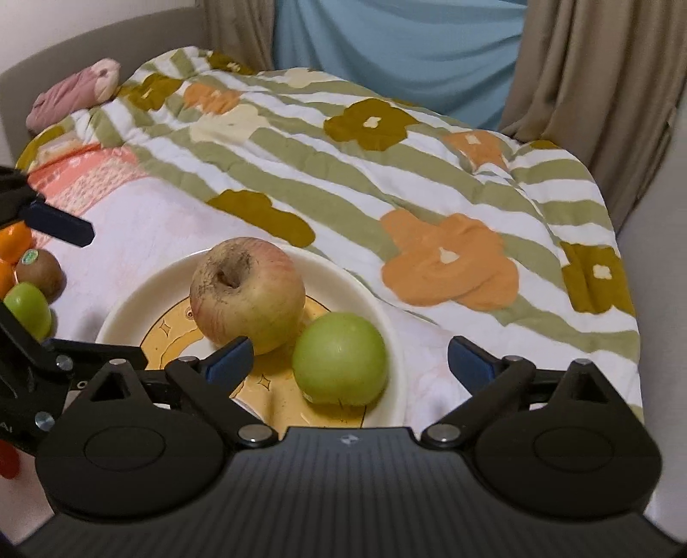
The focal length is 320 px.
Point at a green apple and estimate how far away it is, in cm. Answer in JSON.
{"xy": [339, 365], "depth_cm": 16.2}
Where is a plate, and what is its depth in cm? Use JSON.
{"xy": [153, 318], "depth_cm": 20.4}
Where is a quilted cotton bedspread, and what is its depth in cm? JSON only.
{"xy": [485, 235], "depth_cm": 58.6}
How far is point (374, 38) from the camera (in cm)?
114.3
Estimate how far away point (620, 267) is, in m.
0.55
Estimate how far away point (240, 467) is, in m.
0.05
